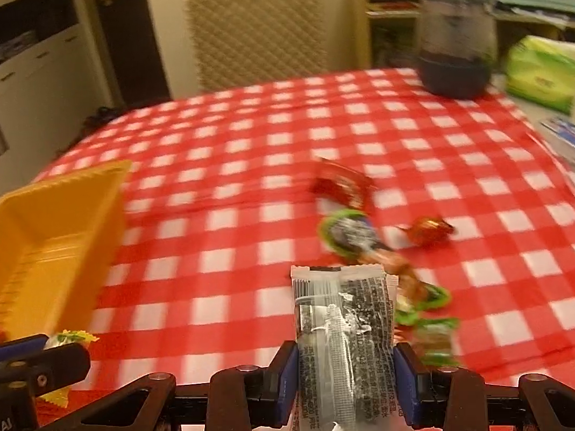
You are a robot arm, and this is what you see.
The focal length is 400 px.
The horizontal direction the green tissue pack near (542, 69) must move in the image to reach the red wrapper near (336, 182) is left.
In image terms, the vertical direction the red wrapper near (336, 182) must move to reach the green tissue pack near (542, 69) is up.
